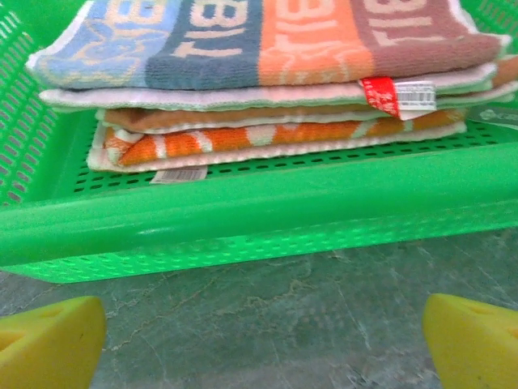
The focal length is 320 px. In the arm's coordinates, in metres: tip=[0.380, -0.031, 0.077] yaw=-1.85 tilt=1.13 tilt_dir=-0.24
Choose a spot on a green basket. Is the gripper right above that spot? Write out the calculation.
Green basket: at (244, 219)
Where the gripper would land: (273, 355)
Gap right in the picture: about -0.002 m
Gap up in the picture: about 0.010 m
Picture right, in the arm's axes = (cos(yaw), sin(yaw)) = (cos(-1.85), sin(-1.85)) = (-0.276, -0.961)
Picture up, in the arm's axes = (-sin(yaw), cos(yaw)) = (0.961, -0.276)
Move = gap right * picture right + gap up * picture up = -0.002 * (-0.276, -0.961) + 0.010 * (0.961, -0.276) = (0.010, -0.001) m
Goal = tip + move = (0.380, -0.031) + (0.010, -0.001) = (0.390, -0.032) m
Length of the move = sqrt(0.010^2 + (-0.001)^2) = 0.010 m
Lined up (within 0.02 m)? 0.010 < 0.02, so yes
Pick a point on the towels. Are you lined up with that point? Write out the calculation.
Towels: at (259, 80)
Where the gripper would land: (273, 355)
Gap right in the picture: about -0.002 m
Gap up in the picture: about 0.125 m
Picture right, in the arm's axes = (cos(yaw), sin(yaw)) = (cos(-1.85), sin(-1.85)) = (-0.276, -0.961)
Picture up, in the arm's axes = (-sin(yaw), cos(yaw)) = (0.961, -0.276)
Move = gap right * picture right + gap up * picture up = -0.002 * (-0.276, -0.961) + 0.125 * (0.961, -0.276) = (0.121, -0.033) m
Goal = tip + move = (0.380, -0.031) + (0.121, -0.033) = (0.501, -0.064) m
Length of the move = sqrt(0.121^2 + (-0.033)^2) = 0.125 m
Lined up (within 0.02 m)? 0.125 >= 0.02, so no
